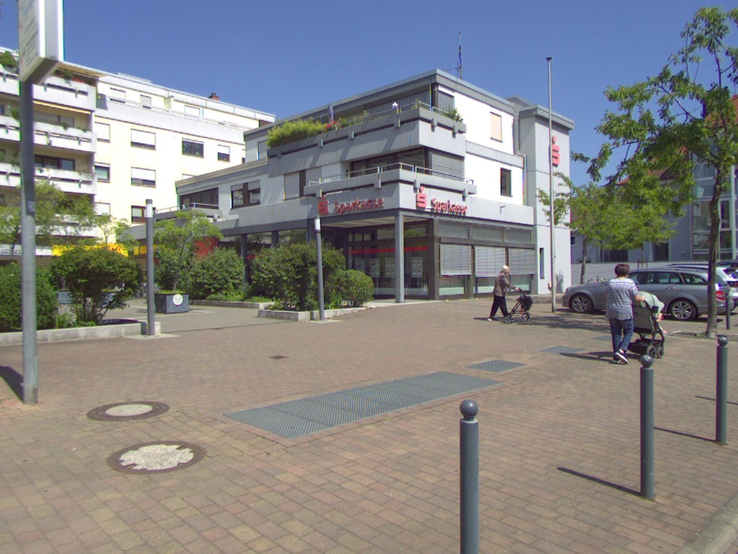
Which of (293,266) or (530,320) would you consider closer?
(530,320)

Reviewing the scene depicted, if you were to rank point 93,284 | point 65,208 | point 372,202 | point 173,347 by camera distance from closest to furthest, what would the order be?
point 173,347
point 93,284
point 372,202
point 65,208

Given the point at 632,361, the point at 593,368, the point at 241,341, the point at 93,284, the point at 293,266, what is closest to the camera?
the point at 593,368

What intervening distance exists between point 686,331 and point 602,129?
4.91 metres

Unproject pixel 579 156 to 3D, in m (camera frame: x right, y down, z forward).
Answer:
(5.13, -2.84, 13.93)

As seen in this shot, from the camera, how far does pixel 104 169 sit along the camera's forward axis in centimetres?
3712

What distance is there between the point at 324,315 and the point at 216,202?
63.5 feet

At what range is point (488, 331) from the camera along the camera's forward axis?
12769 millimetres

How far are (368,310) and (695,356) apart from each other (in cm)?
1003

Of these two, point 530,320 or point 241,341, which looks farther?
point 530,320

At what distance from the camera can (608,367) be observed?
8446mm

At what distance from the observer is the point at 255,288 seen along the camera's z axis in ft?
81.2

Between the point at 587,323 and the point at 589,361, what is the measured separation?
6265mm

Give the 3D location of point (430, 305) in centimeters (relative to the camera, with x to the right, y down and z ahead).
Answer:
(210, 94, 1935)

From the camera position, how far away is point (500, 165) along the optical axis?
90.3 feet

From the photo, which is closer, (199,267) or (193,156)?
(199,267)

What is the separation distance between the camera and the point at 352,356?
898cm

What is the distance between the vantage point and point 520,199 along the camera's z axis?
29144 mm

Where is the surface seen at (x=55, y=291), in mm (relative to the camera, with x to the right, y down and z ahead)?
(-6813, 304, 11454)

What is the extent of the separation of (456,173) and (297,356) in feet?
54.5

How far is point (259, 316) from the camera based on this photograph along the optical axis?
57.6 ft

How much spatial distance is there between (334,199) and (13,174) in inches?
863

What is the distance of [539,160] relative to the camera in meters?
29.2
